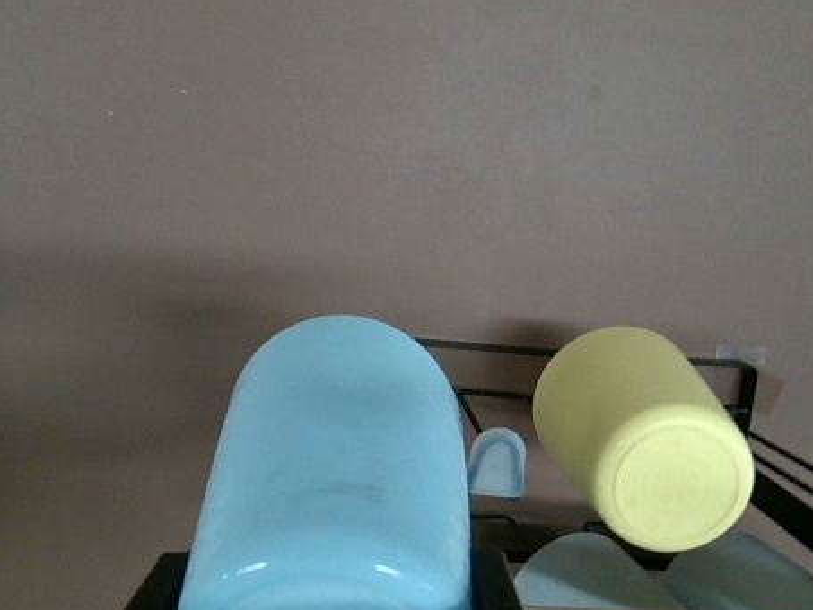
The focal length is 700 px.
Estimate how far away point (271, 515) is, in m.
0.135
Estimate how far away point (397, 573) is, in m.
0.128
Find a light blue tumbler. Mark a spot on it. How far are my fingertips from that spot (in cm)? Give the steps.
Where the fingertips would meet: pixel (333, 581), depth ~ 16.4 cm
Light blue tumbler: pixel (332, 544), depth ~ 12.8 cm
Ahead = object depth - fingertip depth = 12.8 - 16.4 = -3.6 cm
Right of the fingertips ~ 0.2 cm
Down from the fingertips ~ -2.0 cm
Distance = sqrt(ahead**2 + right**2 + down**2) = sqrt((-3.6)**2 + 0.2**2 + (-2.0)**2) = 4.1 cm
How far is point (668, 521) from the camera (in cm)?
24.7
